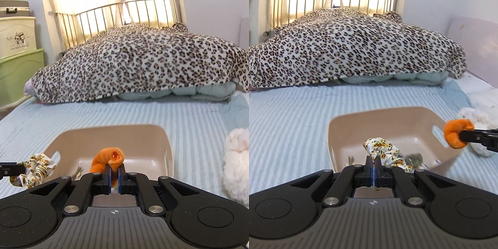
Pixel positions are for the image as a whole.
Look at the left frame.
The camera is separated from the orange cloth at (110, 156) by 0.123 metres.
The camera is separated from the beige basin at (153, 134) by 0.355 metres.
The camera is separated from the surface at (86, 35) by 1.722 metres.
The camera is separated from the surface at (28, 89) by 0.886 metres.
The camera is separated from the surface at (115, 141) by 0.387 metres.
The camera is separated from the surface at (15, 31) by 0.813 metres.
